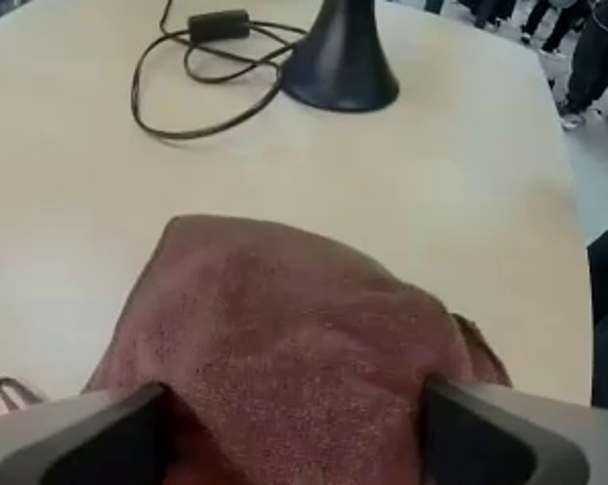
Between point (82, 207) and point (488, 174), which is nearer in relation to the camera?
point (82, 207)

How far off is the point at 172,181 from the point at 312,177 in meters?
0.081

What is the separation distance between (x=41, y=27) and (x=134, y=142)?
1.422 ft

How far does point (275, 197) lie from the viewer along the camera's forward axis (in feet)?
0.547

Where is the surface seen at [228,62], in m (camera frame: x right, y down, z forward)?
(-0.068, -0.164, 0.250)

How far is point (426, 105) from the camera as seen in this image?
0.231 metres

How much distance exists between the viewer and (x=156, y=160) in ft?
0.576

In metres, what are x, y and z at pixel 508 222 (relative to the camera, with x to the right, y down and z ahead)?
(0.127, -0.012, 0.173)

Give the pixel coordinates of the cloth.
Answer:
(283, 322)

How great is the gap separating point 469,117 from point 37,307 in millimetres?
319

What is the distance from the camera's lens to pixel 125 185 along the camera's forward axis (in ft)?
0.537

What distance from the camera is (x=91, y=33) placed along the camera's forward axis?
0.299 metres

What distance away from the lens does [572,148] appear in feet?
4.790

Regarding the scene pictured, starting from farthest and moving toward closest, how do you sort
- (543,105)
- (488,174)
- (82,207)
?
(543,105) > (488,174) > (82,207)

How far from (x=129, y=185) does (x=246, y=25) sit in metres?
0.231

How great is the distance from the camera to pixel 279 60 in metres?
0.255

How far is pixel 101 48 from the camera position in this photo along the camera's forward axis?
27.1cm

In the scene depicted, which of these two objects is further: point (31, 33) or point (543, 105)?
point (31, 33)
